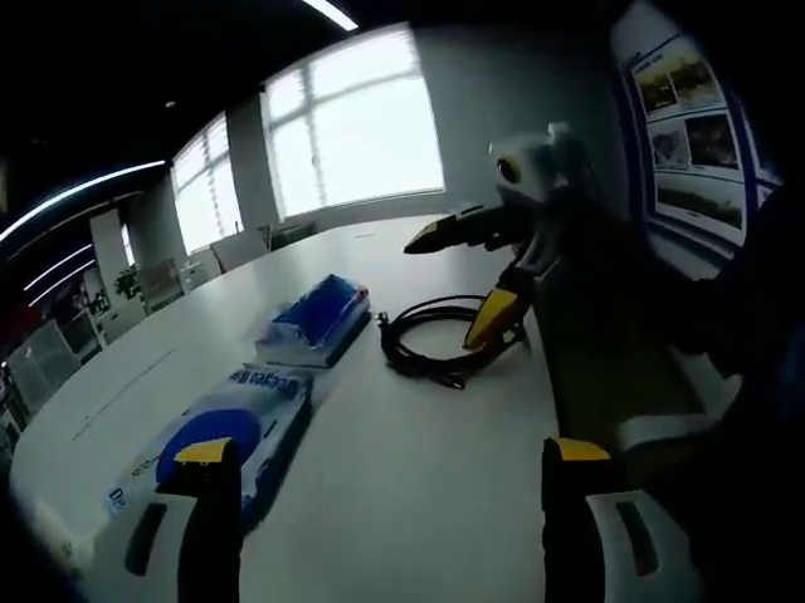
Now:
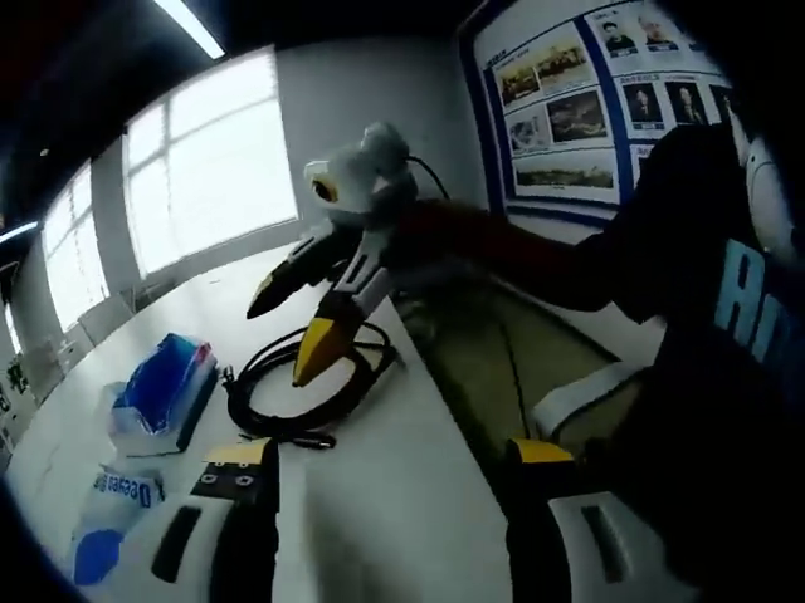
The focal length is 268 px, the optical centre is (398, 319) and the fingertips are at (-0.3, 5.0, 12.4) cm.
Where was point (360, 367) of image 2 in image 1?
[497, 339]
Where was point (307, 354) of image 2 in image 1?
[487, 320]
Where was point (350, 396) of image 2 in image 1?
[485, 356]
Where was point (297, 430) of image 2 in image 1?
[437, 370]
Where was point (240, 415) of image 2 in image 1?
[389, 350]
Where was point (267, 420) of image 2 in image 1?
[415, 357]
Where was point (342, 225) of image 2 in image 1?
[511, 203]
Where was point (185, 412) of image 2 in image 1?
[339, 338]
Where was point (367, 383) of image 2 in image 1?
[499, 351]
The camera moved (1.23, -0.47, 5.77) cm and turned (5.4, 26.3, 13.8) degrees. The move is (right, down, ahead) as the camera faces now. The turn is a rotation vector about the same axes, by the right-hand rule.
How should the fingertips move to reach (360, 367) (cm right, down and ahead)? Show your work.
Same point in image 1: (497, 339)
Lens distortion: too large to triangulate
Depth by eye ≈ 20.7 cm
Right of the camera = (x - centre x) × depth / focal length = (360 - 398) × 20.7 / 268 = -2.9 cm
Down from the camera = (y - centre y) × depth / focal length = (367 - 319) × 20.7 / 268 = 3.7 cm
Offset = (right, down, depth) - fingertips = (-2.9, 3.7, 20.7) - (-0.3, 5.0, 12.4) = (-2.6, -1.3, 8.3) cm
Would the fingertips close on that exact spot? no
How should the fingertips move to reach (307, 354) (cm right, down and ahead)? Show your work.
Same point in image 1: (487, 320)
Lens distortion: too large to triangulate
Depth by eye ≈ 14.1 cm
Right of the camera ≈ -5.0 cm
Down from the camera ≈ 1.9 cm
Offset = (right, down, depth) - fingertips = (-5.0, 1.9, 14.1) - (-0.3, 5.0, 12.4) = (-4.7, -3.1, 1.7) cm
Would the fingertips close on that exact spot? no
